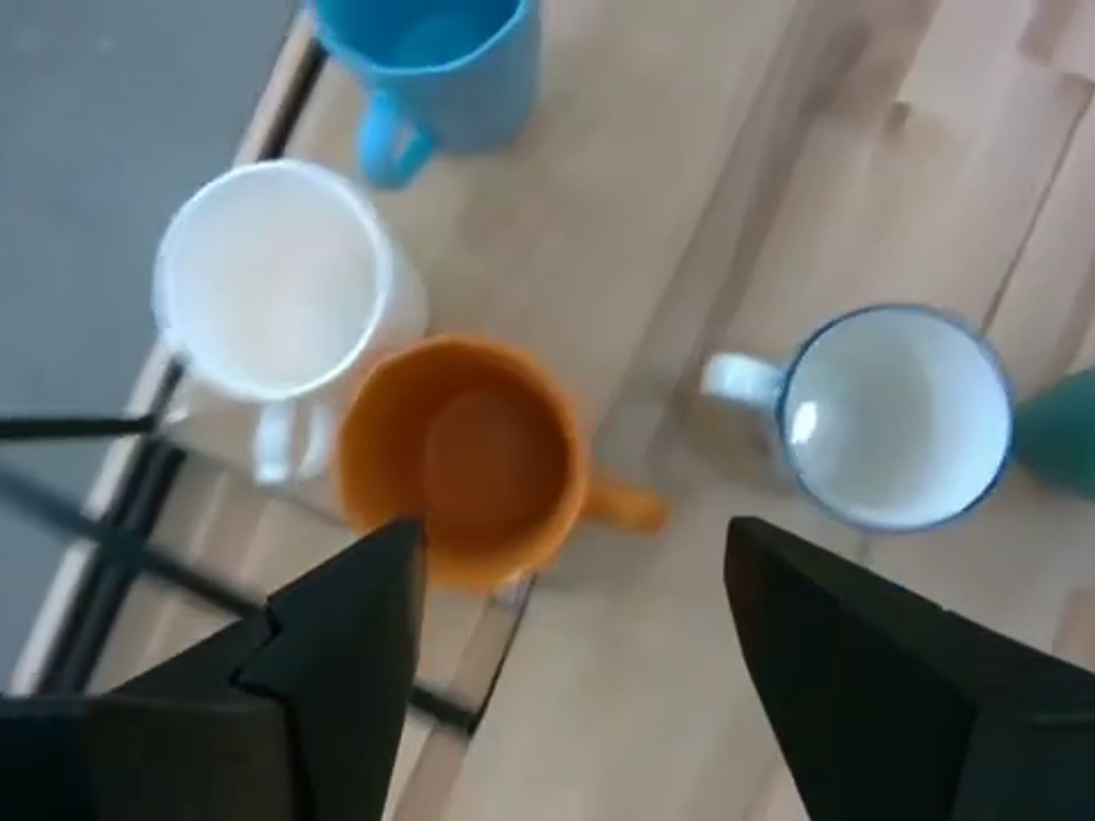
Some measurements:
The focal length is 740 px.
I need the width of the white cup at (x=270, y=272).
roughly 86 millimeters
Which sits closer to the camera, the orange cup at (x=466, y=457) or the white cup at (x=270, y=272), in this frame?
Looks like the white cup.
